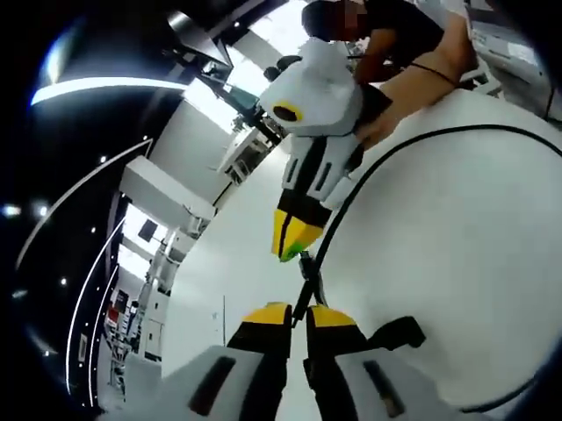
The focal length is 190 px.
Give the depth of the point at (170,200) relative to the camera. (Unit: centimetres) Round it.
328 cm.
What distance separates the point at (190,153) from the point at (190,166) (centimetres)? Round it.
That's roughly 36 cm.
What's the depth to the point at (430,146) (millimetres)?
That's 165 mm.
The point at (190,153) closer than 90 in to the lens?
no
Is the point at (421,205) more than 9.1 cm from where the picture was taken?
yes
